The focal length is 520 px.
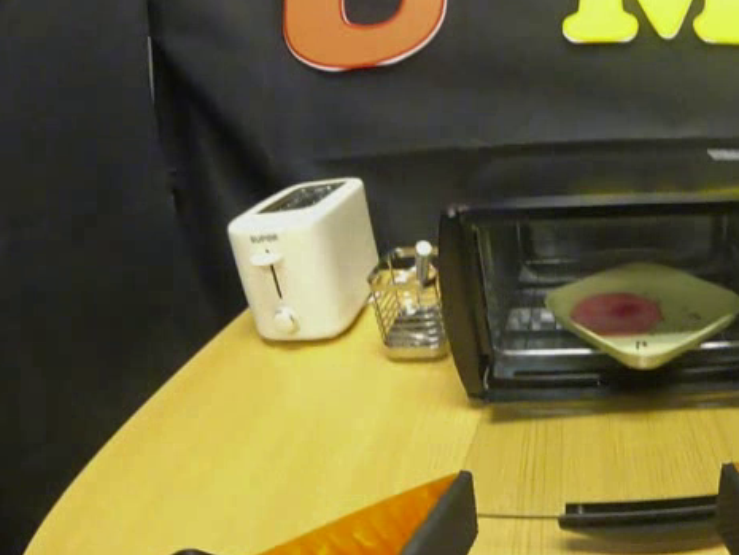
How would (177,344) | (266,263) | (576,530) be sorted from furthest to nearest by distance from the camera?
(177,344)
(266,263)
(576,530)

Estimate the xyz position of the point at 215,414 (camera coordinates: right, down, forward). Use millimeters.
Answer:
(-164, 144, 473)

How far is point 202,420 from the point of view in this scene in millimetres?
465

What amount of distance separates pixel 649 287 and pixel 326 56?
577mm

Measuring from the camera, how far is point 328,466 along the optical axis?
0.38 metres

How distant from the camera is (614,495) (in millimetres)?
275

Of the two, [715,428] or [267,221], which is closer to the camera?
[715,428]

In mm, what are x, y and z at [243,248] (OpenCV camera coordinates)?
(-136, -32, 528)

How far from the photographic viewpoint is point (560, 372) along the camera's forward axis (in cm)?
37.0

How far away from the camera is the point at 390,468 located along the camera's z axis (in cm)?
36.2

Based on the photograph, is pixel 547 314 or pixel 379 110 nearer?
pixel 547 314

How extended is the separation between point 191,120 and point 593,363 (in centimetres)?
73.8

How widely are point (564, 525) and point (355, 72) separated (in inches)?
26.35

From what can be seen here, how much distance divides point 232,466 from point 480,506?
0.21 meters

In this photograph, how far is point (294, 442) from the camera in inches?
16.33

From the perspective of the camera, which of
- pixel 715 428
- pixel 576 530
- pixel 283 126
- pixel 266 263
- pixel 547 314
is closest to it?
pixel 576 530

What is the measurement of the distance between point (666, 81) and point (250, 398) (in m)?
0.67

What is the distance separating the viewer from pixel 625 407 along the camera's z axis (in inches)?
13.70

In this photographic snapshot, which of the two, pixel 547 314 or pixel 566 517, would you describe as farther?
pixel 547 314

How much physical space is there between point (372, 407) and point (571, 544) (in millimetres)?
221

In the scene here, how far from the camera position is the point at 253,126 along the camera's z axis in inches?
29.65

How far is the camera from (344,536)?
11.5 cm

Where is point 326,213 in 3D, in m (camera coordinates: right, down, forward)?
(-0.047, -0.072, 0.528)
